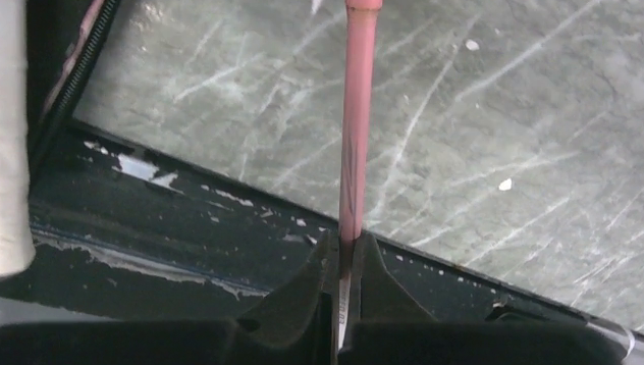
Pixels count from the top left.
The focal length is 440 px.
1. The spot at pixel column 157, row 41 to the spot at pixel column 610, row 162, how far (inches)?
11.9 in
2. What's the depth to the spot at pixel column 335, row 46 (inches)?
9.0 in
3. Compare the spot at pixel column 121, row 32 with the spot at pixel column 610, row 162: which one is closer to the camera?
the spot at pixel column 121, row 32
